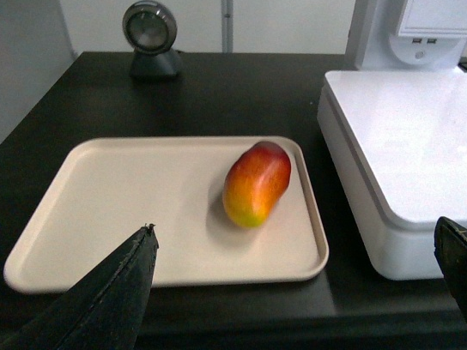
The mango seen at (x=257, y=178) sits on which side of the fingers, left or right?
=> left
Do we move right or left to line up with the beige tray seen at (x=114, y=186)?
=> left
Tell me the along-axis distance from the gripper's tips to the mango seen at (x=257, y=178). (Unit: inches)
=> 8.6
Work out how far the beige tray seen at (x=114, y=186) is from the camera's viewpoint. (Unit: inches)
=> 16.4
